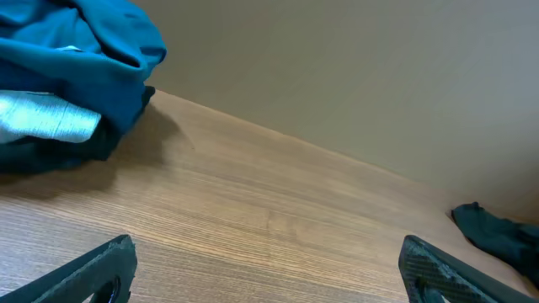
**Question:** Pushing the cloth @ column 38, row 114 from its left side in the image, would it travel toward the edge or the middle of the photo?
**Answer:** the middle

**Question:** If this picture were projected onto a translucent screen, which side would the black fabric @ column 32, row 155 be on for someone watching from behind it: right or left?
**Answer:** right

